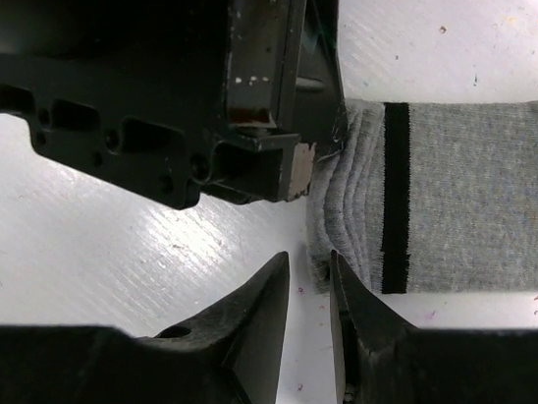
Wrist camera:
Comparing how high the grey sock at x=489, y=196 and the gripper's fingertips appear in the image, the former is higher.
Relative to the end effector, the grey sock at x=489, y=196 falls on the right.
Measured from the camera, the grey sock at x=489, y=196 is 0.16 m away.
